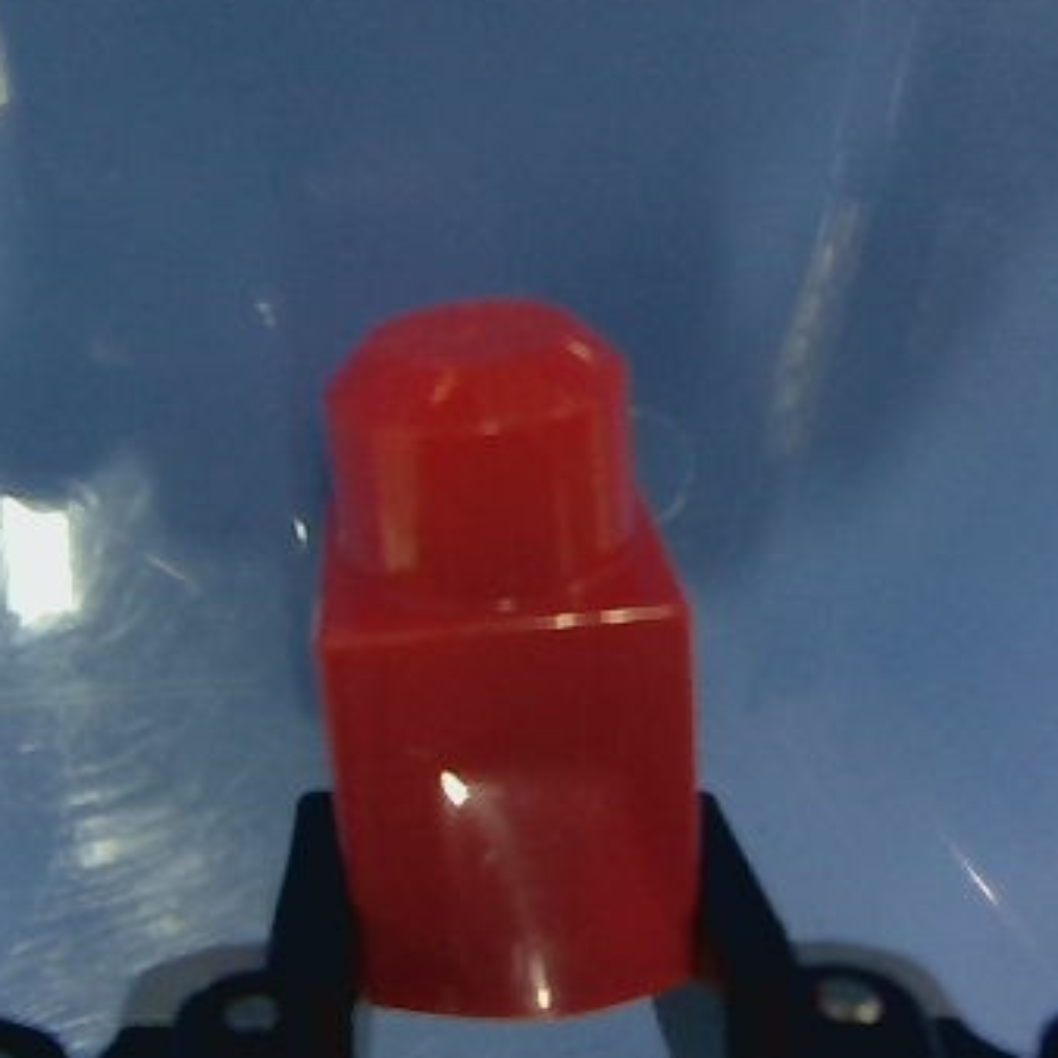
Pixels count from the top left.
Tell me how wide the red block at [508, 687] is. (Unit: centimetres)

3.3

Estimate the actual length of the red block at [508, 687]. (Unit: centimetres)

6.7

